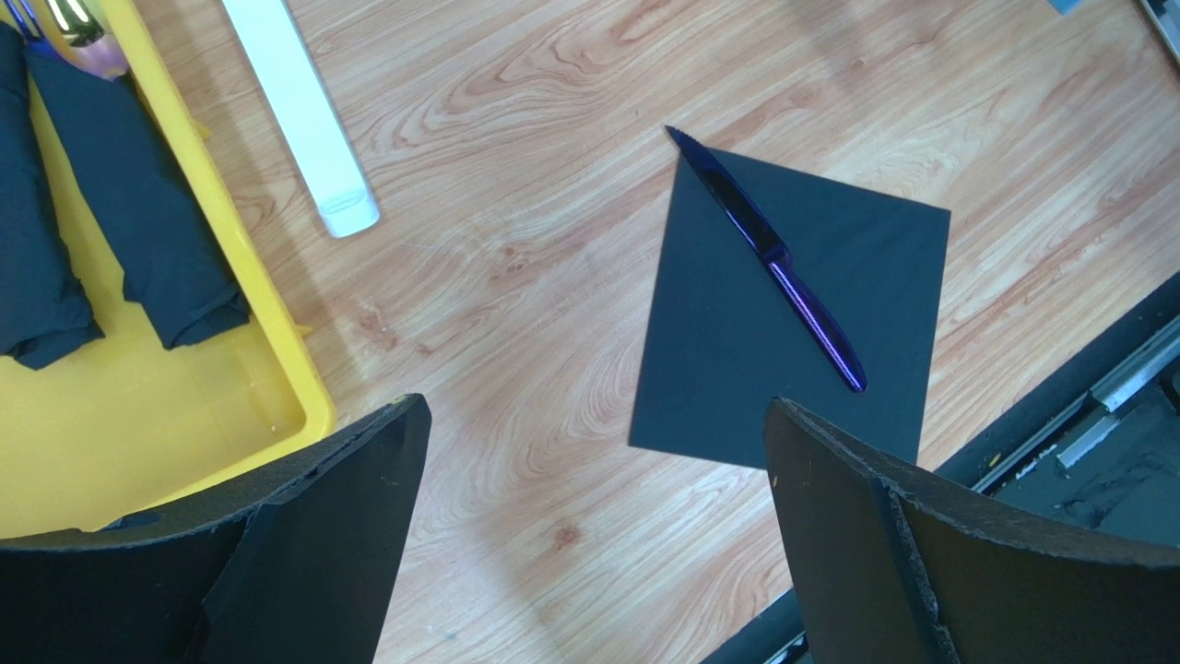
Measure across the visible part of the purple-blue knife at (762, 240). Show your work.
Actual size: about 20.4 cm
Edges: (686, 134), (866, 385)
Size in pixels = sqrt((866 - 686)^2 + (385 - 134)^2) = 309 px
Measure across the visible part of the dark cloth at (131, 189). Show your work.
Actual size: about 16.7 cm
Edges: (70, 65), (205, 338)
Size in pixels = sqrt((205 - 70)^2 + (338 - 65)^2) = 305 px
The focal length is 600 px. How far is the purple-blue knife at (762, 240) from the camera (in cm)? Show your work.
Distance = focal length * actual size / size in pixels = 600 * 20.4 / 309 = 39.6 cm
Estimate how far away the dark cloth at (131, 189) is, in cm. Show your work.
Distance = focal length * actual size / size in pixels = 600 * 16.7 / 305 = 32.9 cm
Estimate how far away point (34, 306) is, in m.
0.296
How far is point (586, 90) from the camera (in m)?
0.382
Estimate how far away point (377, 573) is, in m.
0.115
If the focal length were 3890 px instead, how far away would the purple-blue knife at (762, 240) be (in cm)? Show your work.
Distance = focal length * actual size / size in pixels = 3890 * 20.4 / 309 = 256.8 cm
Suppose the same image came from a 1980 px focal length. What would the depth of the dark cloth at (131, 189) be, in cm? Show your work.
Distance = focal length * actual size / size in pixels = 1980 * 16.7 / 305 = 108.4 cm
